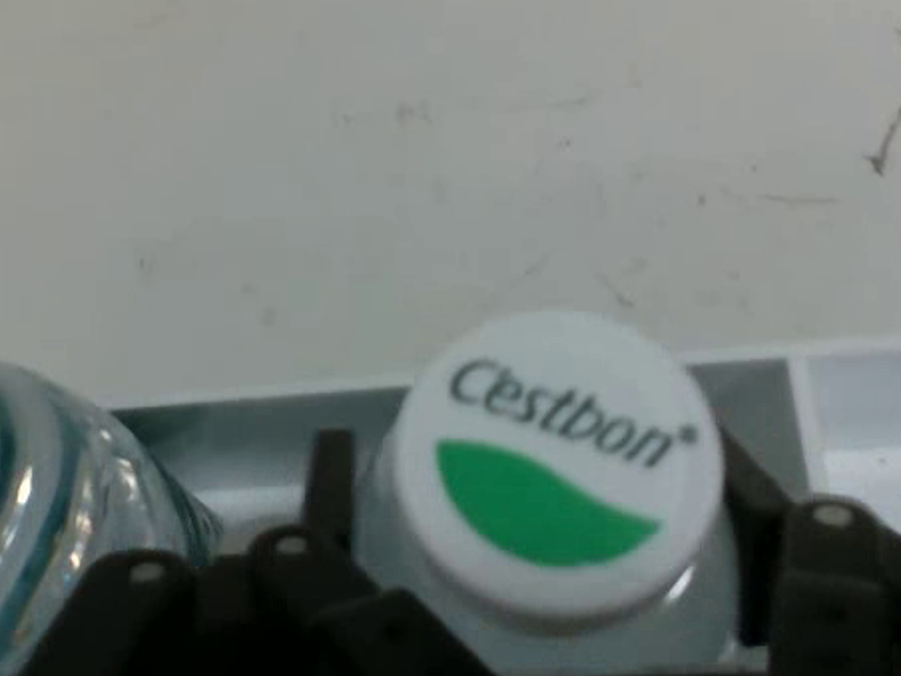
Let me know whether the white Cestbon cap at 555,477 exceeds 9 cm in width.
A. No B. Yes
A.
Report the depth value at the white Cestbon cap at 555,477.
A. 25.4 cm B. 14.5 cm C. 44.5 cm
B.
